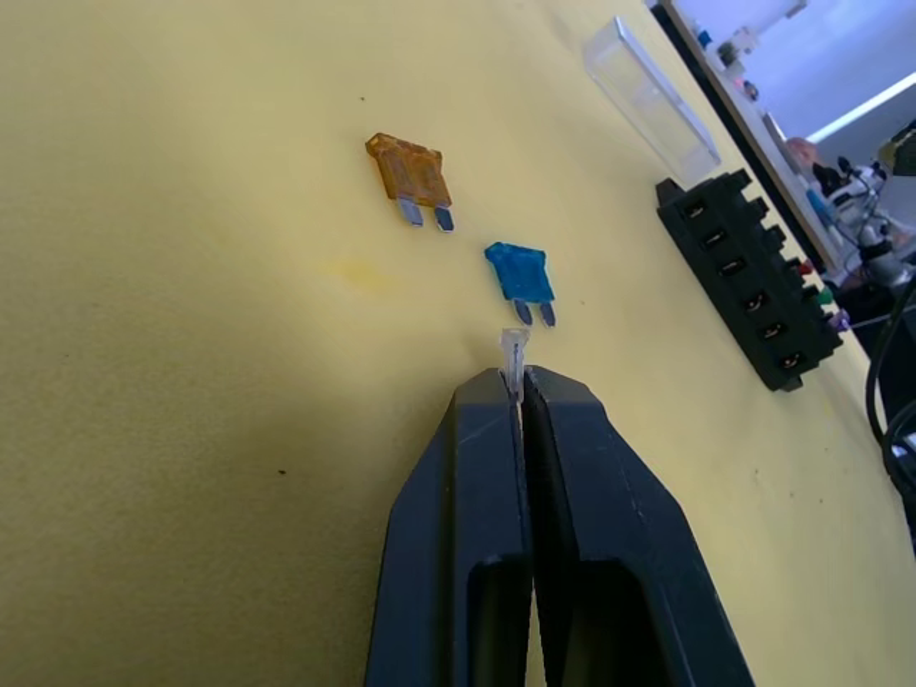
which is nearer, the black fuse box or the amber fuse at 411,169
amber fuse
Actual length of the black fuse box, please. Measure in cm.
10.4
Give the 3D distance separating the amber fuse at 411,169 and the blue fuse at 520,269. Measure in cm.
3.7
